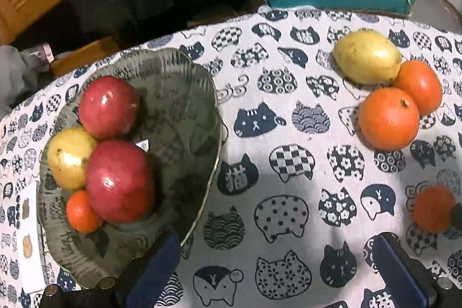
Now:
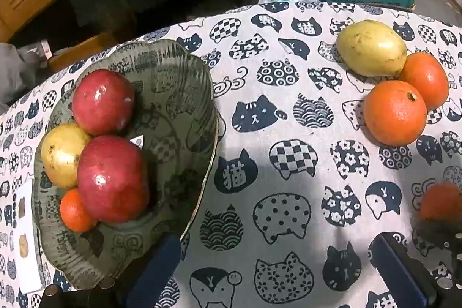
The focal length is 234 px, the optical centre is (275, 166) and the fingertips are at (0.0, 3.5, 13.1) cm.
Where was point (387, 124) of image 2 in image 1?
[381, 129]
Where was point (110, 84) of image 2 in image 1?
[116, 90]
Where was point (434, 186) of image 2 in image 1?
[427, 189]
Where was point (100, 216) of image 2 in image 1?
[107, 217]
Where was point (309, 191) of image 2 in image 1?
[307, 194]
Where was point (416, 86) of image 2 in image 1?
[409, 93]
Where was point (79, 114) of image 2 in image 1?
[86, 119]
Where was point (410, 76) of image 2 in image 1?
[404, 83]
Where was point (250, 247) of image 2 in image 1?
[251, 246]
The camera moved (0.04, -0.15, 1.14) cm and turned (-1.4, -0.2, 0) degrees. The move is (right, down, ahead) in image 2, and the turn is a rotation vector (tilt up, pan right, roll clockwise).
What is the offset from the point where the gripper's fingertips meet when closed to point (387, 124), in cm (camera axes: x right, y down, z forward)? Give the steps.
In image 1: (381, 129)
Lens distortion: too large to triangulate
Depth ~ 17.9 cm
Right of the camera ~ 9.5 cm
Down from the camera ~ -3.5 cm
Offset = (right, down, depth) - fingertips = (9.5, -3.5, 17.9) - (0.0, 3.5, 13.1) = (9.5, -7.0, 4.8) cm
Between the fingers? no
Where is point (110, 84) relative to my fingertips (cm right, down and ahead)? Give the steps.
In image 1: (116, 90)
Lens distortion: too large to triangulate
Depth ~ 16.8 cm
Right of the camera ~ -15.4 cm
Down from the camera ~ -7.6 cm
Offset = (right, down, depth) - fingertips = (-15.4, -7.6, 16.8) - (0.0, 3.5, 13.1) = (-15.4, -11.1, 3.7) cm
Between the fingers? no
